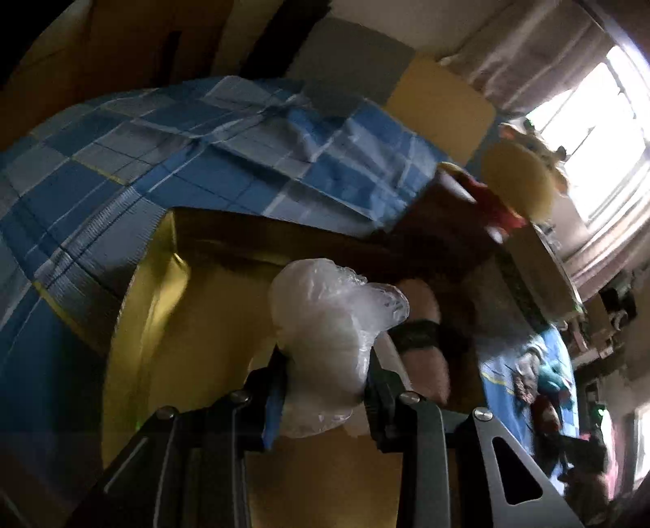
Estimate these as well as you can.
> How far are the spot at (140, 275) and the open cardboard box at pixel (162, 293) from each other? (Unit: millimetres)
approximately 43 millimetres
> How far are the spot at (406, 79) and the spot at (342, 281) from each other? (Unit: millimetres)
approximately 916 millimetres
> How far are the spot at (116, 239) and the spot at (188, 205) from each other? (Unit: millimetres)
approximately 88 millimetres
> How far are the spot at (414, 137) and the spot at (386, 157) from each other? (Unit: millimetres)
approximately 225 millimetres
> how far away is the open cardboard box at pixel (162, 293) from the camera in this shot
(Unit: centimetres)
approximately 17.1 centimetres
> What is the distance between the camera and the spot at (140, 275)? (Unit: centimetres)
approximately 13.2 centimetres
